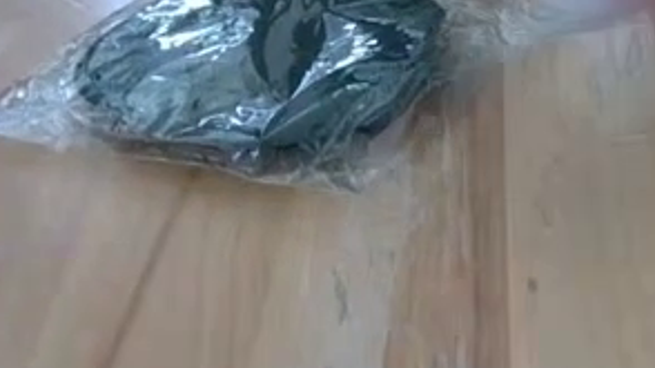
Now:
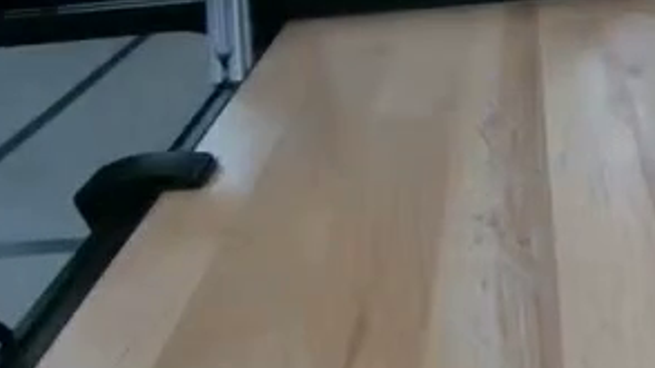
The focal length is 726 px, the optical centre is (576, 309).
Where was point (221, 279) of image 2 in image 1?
[9, 84]
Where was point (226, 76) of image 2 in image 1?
out of view
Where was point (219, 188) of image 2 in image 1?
out of view
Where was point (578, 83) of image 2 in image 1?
out of view
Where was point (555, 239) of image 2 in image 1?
[503, 34]
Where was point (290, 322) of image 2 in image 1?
[101, 144]
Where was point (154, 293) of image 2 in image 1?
out of view
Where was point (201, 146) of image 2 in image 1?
out of view
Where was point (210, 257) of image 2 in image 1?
out of view
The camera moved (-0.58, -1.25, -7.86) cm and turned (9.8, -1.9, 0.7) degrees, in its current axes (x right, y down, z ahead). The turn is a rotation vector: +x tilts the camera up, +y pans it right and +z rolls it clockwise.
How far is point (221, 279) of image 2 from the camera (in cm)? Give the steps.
Match in image 1: (9, 84)
Lens distortion: too large to triangulate
Depth by eye ~ 27.8 cm
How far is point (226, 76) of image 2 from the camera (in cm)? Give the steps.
Match in image 1: out of view, so can't triangulate
Depth by eye ~ 43.4 cm
